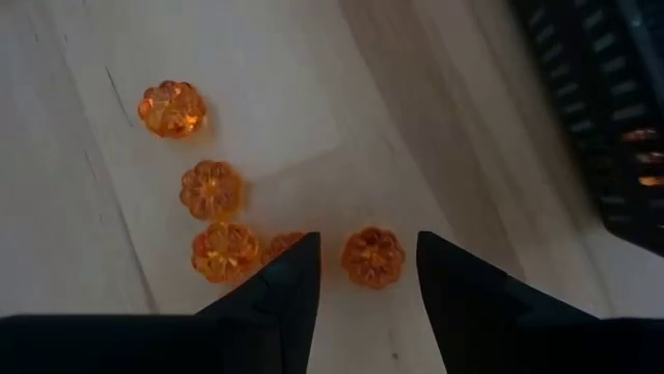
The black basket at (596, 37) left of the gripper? Nope.
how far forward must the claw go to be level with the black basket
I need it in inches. 0.8 in.
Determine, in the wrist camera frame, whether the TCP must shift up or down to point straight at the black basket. Up.
